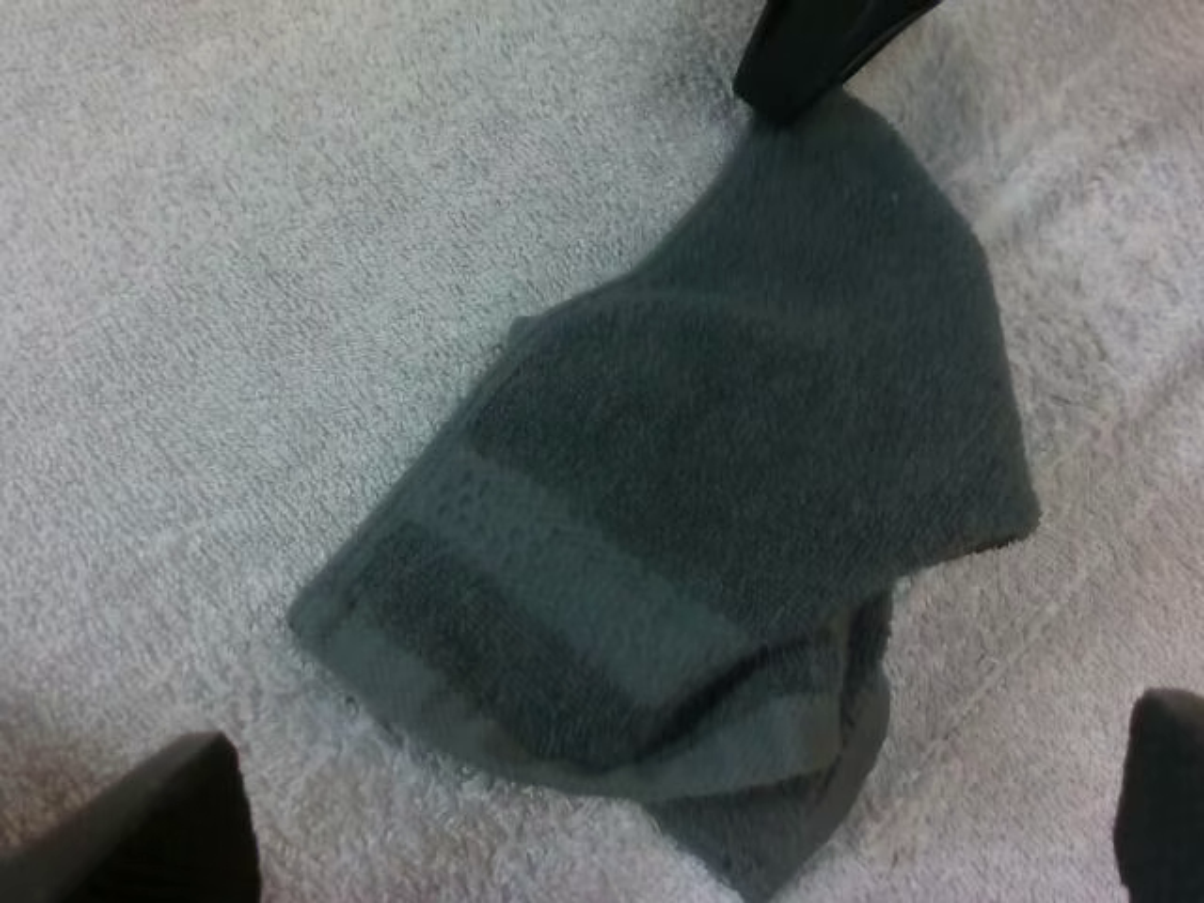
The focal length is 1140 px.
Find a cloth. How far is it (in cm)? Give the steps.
Pixel: (608, 593)
Opposite edges: (519, 328), (885, 623)
Size in the image = sqrt((885 - 519)**2 + (623 - 328)**2) = 470 px
Physical size ~ 13.4 cm
Distance = focal length * physical size / size in the image = 1140 * 13.4 / 470 = 32.5 cm
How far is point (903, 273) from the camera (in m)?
0.357
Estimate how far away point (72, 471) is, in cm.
30.2
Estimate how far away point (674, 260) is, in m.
0.348
